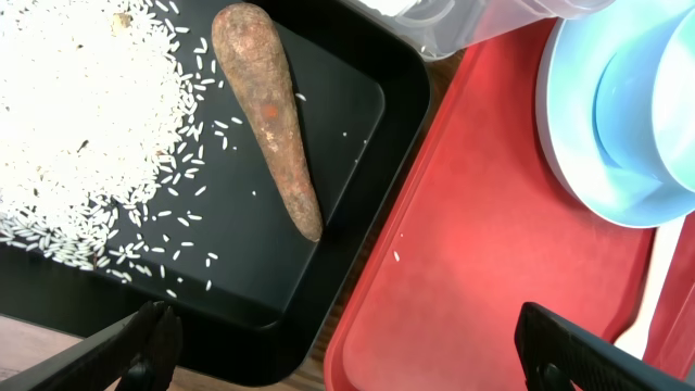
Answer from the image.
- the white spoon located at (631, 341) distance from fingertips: 299 millimetres
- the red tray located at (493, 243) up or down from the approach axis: down
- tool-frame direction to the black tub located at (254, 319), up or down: down
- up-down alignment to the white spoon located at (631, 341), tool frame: down: 151 millimetres
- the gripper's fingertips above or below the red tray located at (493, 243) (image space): below
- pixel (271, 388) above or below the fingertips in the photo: below
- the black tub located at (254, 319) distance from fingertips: 132 millimetres
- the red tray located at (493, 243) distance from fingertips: 180 millimetres
